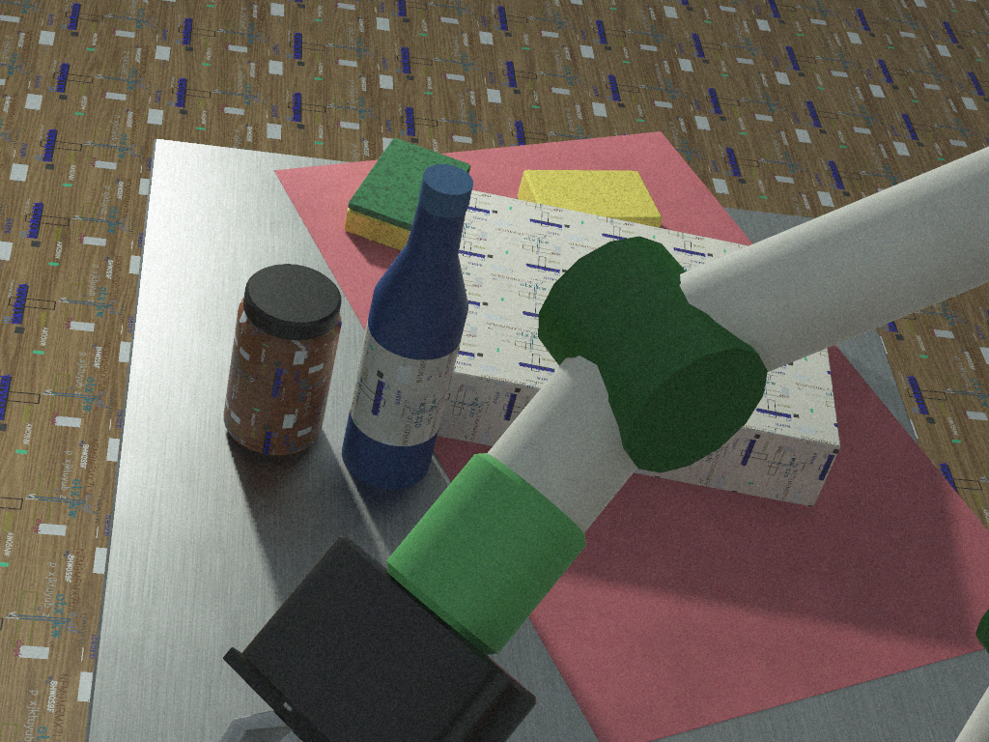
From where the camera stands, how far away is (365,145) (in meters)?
3.055

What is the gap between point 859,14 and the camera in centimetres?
378.8

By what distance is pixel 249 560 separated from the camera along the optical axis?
1.098 meters

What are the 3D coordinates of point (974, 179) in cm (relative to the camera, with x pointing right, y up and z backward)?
(17.7, 7.1, -65.5)

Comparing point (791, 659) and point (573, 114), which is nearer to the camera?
point (791, 659)

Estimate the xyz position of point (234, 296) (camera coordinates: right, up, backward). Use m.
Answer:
(-0.188, 0.054, -1.282)

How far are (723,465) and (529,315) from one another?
169mm

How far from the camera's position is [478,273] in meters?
1.260

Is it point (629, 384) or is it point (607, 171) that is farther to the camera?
point (607, 171)

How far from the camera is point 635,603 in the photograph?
113.6 cm

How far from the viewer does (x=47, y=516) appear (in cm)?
229.1

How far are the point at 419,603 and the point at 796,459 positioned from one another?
23.59 inches

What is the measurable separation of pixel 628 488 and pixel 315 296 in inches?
10.24

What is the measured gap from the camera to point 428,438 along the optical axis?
115.0cm

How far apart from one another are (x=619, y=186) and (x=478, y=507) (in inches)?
31.71

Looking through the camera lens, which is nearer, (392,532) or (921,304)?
(921,304)

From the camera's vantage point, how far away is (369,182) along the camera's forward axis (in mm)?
1371

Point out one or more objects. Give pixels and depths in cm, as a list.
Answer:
- bottle [411,341]: 108.4 cm
- jar [282,359]: 110.7 cm
